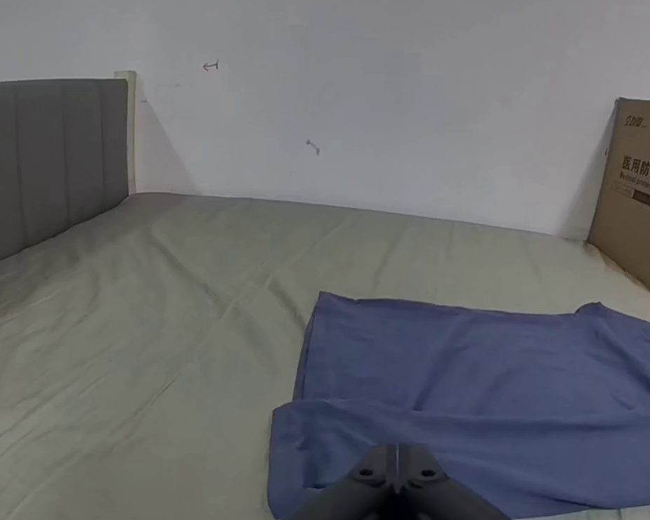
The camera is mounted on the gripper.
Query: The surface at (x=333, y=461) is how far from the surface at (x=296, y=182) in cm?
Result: 97.3
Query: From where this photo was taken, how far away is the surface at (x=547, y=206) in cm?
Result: 112.7
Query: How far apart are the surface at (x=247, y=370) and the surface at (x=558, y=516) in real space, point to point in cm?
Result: 34.9
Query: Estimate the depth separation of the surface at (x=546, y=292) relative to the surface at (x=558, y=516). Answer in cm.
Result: 44.5
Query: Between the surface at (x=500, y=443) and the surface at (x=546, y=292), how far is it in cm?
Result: 45.7
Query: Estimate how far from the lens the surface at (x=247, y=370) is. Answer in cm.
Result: 43.9
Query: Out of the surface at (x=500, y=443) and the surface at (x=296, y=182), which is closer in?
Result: surface at (x=500, y=443)
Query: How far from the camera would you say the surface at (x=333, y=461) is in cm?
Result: 32.1
